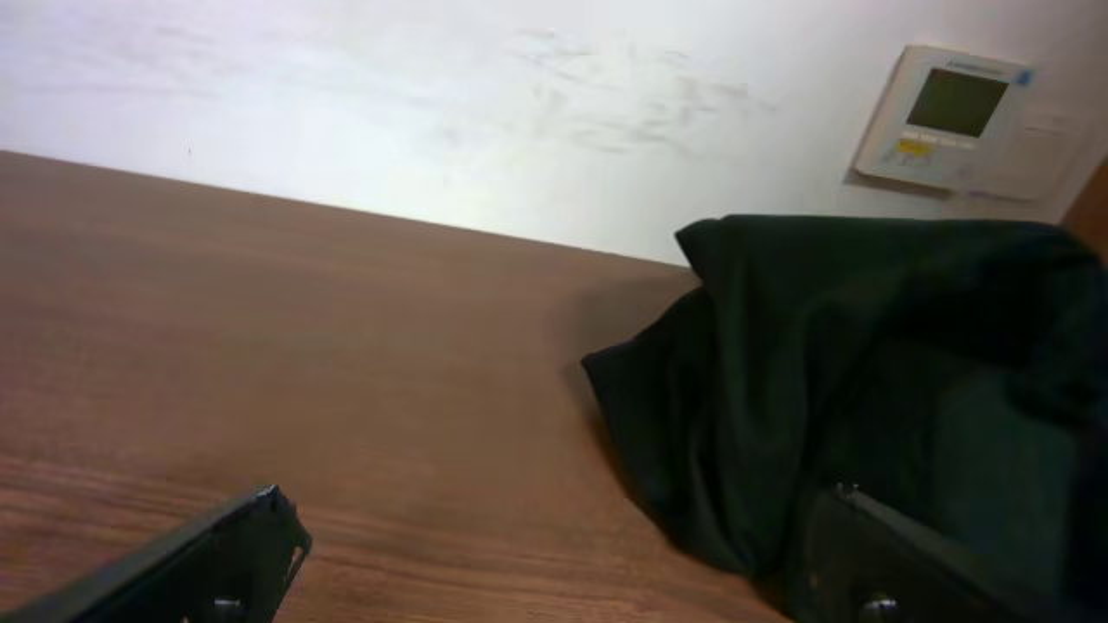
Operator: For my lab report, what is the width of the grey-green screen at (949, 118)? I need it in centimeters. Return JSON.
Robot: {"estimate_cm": 5.2}
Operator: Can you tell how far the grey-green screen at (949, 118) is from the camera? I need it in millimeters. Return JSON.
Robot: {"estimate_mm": 544}
